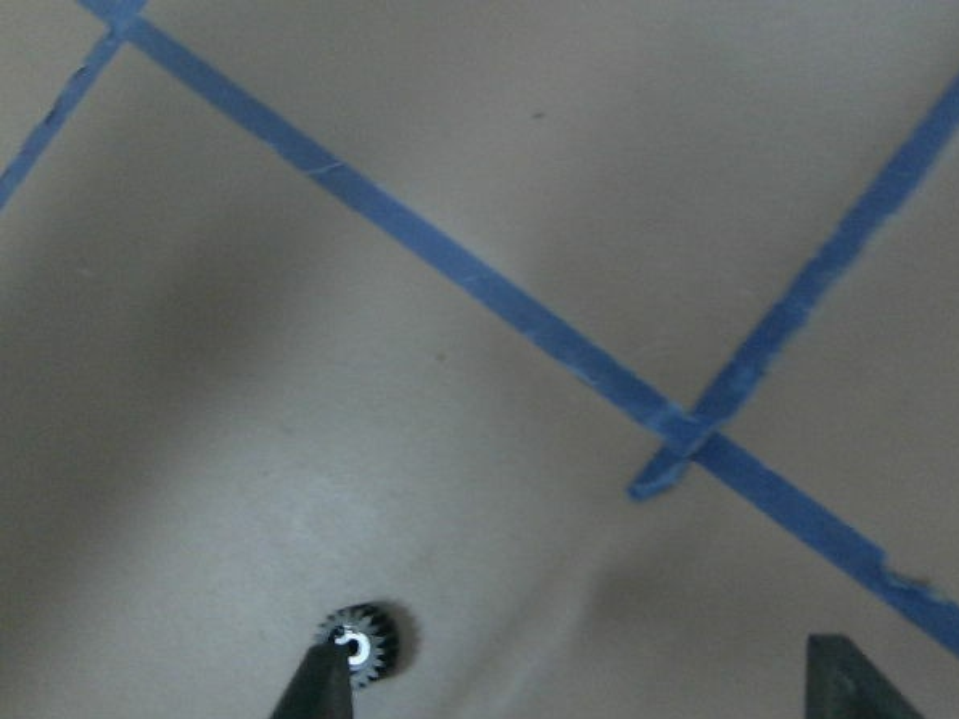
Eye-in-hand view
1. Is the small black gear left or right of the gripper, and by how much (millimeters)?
left by 55
